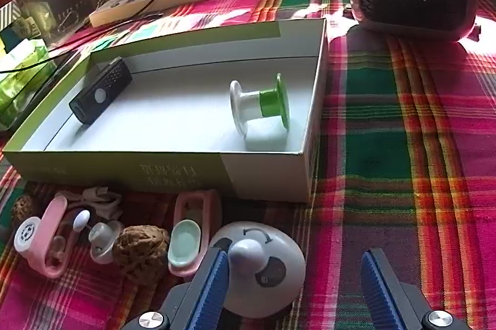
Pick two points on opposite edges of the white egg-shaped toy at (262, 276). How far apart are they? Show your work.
Real size ≈ 4.0 cm
Endpoints: (251, 222), (270, 315)
Size in the image = √((270 − 251)² + (315 − 222)²) = 95 px
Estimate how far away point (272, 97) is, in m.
0.183
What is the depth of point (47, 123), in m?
0.230
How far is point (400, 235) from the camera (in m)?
0.146
